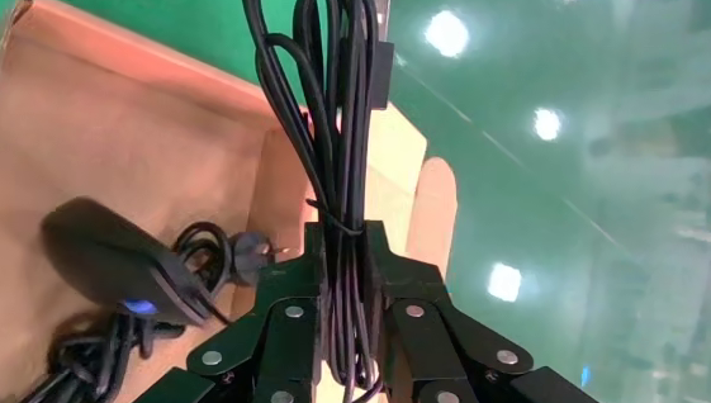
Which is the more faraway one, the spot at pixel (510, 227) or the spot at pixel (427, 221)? the spot at pixel (510, 227)
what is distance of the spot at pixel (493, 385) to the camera 9.8 centimeters
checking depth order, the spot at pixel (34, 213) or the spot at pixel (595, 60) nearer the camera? the spot at pixel (34, 213)
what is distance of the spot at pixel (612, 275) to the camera 79.7 centimeters
